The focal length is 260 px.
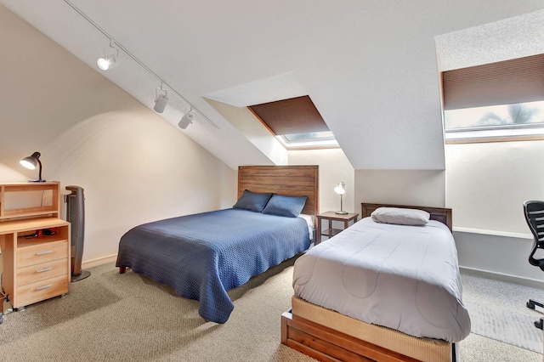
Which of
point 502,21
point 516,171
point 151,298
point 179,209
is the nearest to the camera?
point 502,21

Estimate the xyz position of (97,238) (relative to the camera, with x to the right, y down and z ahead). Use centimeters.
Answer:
(-221, 73, 325)

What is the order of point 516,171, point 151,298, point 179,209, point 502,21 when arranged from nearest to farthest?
point 502,21 → point 151,298 → point 516,171 → point 179,209

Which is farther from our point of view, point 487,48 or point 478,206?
point 478,206

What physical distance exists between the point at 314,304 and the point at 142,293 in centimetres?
178

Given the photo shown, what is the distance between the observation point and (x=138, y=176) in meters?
3.64

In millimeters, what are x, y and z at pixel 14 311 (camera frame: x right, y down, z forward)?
(-2178, 1105, 2176)

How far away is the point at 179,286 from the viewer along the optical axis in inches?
88.7

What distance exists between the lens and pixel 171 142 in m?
4.04

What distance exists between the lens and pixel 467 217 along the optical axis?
3.18 m

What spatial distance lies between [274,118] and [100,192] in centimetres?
252

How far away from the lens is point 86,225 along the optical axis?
313 centimetres

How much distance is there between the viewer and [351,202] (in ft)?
12.5

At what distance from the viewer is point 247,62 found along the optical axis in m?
2.37

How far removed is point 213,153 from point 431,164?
3382mm

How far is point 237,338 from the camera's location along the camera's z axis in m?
1.88

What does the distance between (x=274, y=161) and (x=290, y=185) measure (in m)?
0.49

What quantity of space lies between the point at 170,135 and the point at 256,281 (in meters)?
2.59

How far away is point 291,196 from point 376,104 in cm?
200

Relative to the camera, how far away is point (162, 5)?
78.0 inches

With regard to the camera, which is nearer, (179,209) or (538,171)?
(538,171)

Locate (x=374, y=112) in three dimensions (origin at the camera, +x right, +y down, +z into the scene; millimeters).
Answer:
(1047, -699, 2625)
